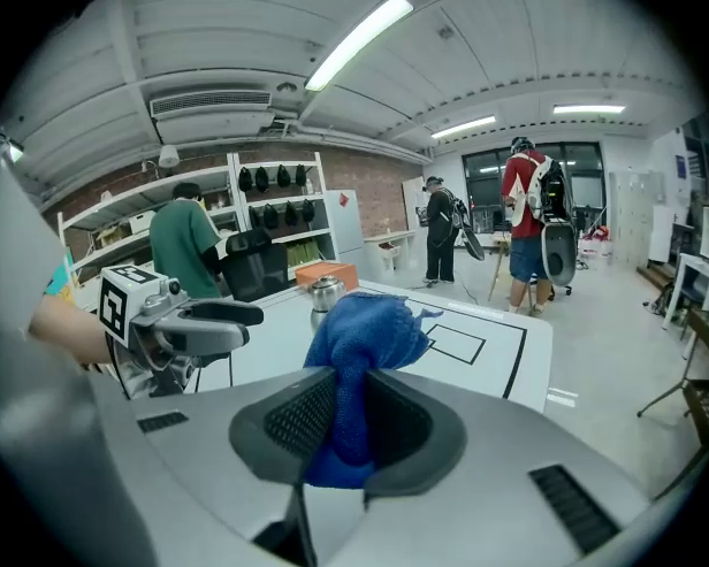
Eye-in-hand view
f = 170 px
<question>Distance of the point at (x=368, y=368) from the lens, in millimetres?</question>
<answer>about 96 millimetres</answer>
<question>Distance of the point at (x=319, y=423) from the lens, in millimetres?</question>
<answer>about 76 millimetres</answer>
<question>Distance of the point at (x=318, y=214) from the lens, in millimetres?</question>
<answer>about 2277 millimetres</answer>
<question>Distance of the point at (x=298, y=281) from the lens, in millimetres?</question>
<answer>about 715 millimetres</answer>
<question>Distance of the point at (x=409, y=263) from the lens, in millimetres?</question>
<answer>about 3571 millimetres</answer>
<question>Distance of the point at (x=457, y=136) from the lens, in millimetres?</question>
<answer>about 3234 millimetres</answer>
